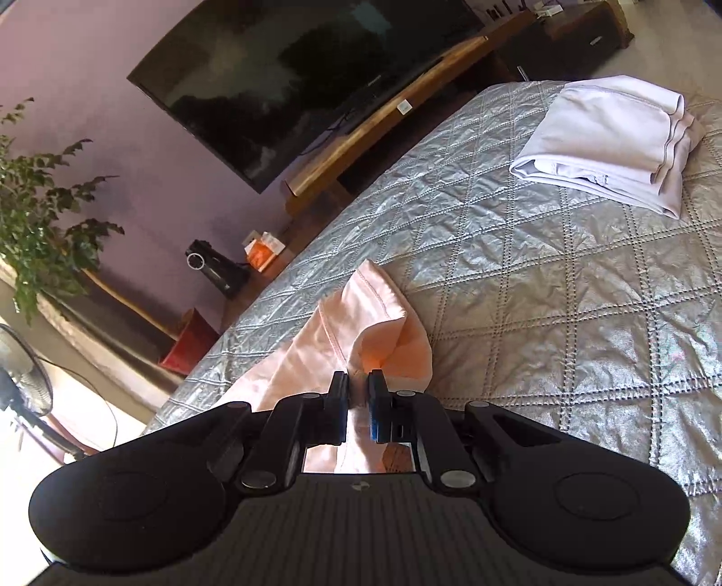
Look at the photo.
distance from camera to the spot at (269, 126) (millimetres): 923
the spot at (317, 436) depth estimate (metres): 0.097
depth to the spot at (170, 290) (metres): 1.336
